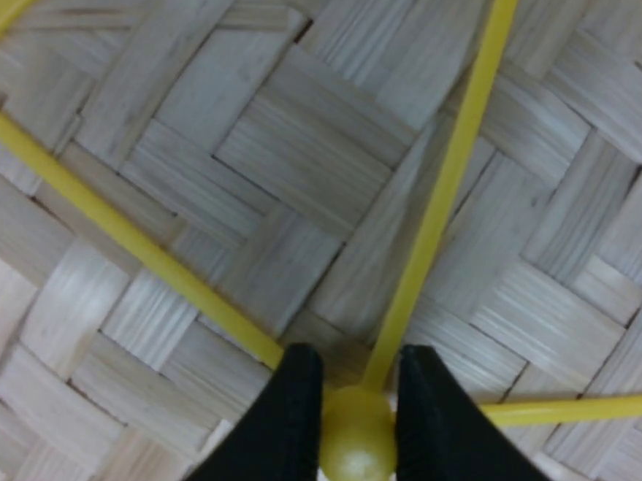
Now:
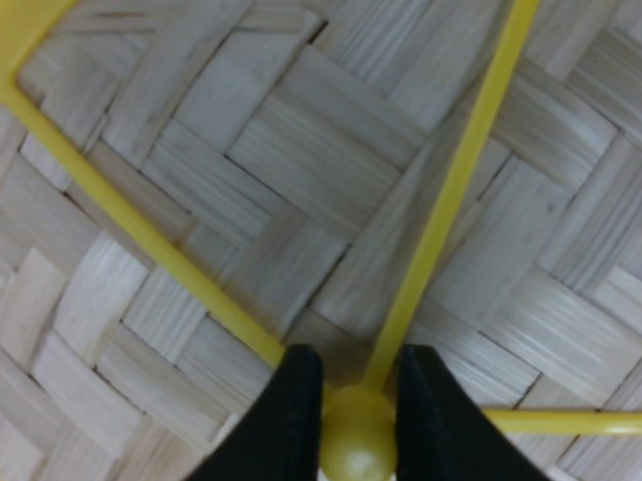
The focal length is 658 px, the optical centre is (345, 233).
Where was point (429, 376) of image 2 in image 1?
on the gripper
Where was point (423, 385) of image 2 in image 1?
on the gripper
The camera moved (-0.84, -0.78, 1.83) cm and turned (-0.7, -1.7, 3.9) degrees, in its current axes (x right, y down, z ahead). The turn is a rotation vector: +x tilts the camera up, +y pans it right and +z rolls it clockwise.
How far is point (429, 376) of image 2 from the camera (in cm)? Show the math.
Same point in image 1: it moves with the camera, so can't triangulate
Depth by eye ≈ 10.2 cm
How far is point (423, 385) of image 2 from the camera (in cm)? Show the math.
Same point in image 1: it moves with the camera, so can't triangulate
Depth by eye ≈ 9.9 cm
